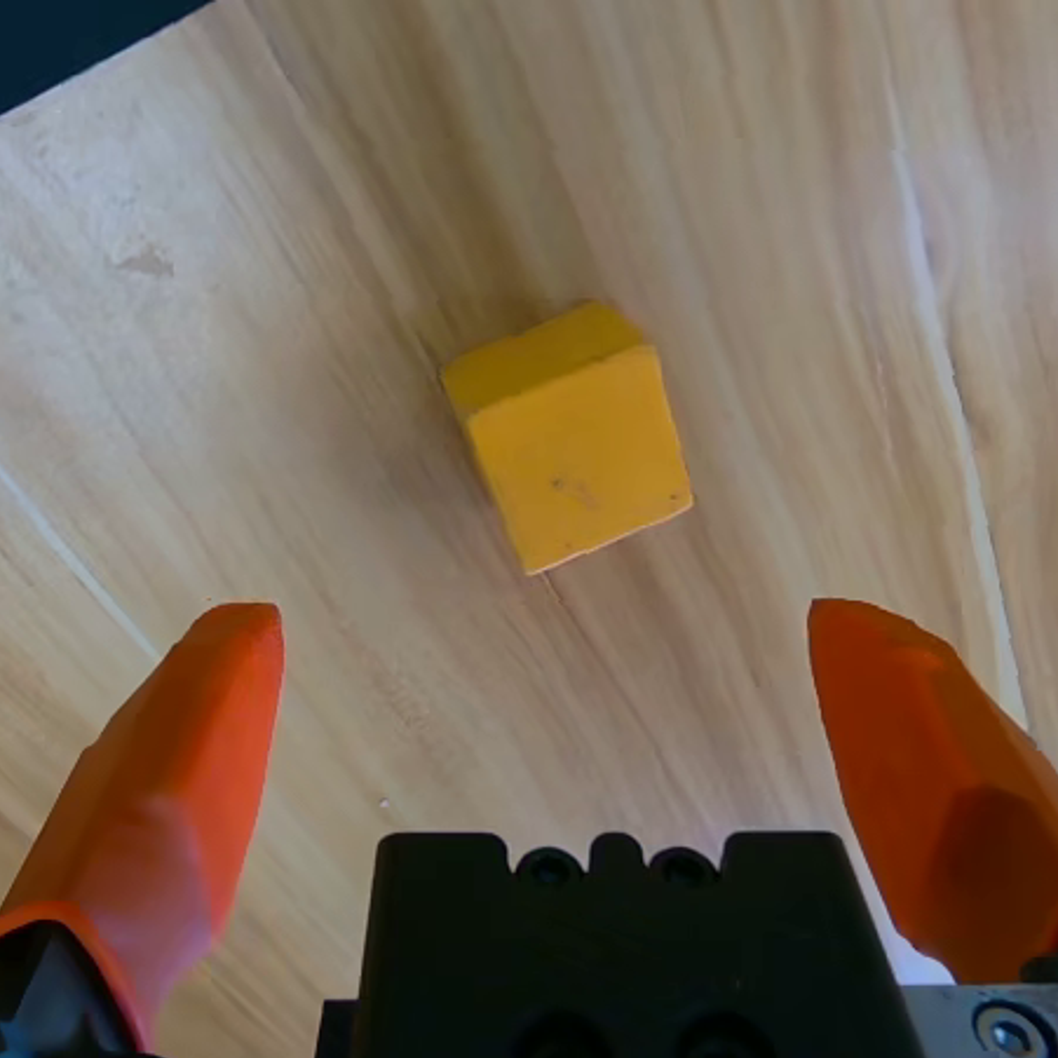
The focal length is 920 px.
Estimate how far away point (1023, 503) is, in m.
0.27
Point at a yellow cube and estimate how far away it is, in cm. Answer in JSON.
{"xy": [561, 404], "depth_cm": 18.4}
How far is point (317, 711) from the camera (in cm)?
24.9
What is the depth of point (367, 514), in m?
0.23
